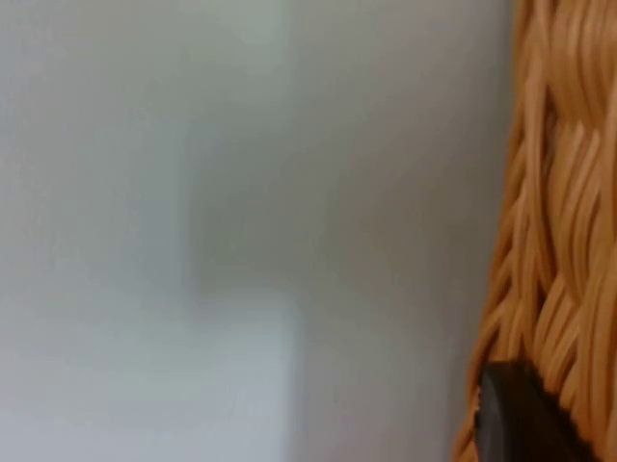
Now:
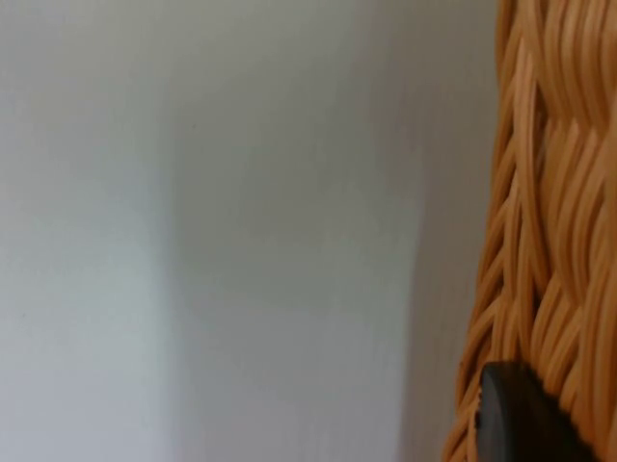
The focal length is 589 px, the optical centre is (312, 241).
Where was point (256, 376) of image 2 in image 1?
out of view
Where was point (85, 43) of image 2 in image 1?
out of view
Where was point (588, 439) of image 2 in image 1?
on the gripper
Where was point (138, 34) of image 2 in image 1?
out of view
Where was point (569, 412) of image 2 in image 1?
on the gripper
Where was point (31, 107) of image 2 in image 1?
out of view
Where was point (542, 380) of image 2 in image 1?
on the gripper
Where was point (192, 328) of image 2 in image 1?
out of view
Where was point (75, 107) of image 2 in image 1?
out of view
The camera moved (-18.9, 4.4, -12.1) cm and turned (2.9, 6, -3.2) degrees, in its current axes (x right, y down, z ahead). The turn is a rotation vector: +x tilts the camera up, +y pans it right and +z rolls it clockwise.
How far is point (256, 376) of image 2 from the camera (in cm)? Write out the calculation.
Match in image 1: out of view, so can't triangulate
Estimated depth ≈ 18.4 cm
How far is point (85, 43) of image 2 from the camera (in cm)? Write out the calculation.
Match in image 1: out of view, so can't triangulate
Estimated depth ≈ 13.8 cm
